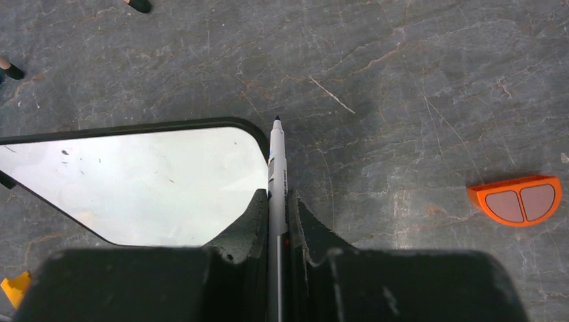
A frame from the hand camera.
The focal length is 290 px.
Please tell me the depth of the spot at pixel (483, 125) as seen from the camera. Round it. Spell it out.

Twenty-nine centimetres

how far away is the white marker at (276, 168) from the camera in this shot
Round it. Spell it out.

Fifteen centimetres

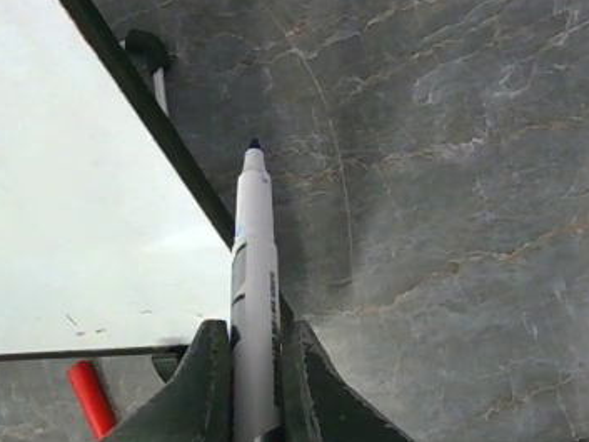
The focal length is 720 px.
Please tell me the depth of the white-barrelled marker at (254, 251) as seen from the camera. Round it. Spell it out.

Fifteen centimetres

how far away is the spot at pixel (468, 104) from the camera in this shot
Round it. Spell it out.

Twenty-nine centimetres

